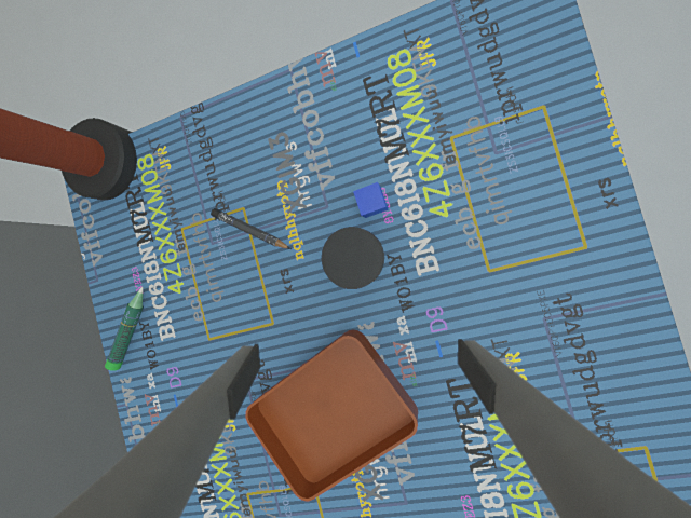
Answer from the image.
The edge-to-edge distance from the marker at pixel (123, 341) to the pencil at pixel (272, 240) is 12 centimeters.
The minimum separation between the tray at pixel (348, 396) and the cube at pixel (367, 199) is 11 centimeters.
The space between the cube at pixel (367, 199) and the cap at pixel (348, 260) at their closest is 1 centimeter.
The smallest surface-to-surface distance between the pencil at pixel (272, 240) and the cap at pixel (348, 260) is 4 centimeters.
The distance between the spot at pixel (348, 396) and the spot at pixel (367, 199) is 19 centimeters.
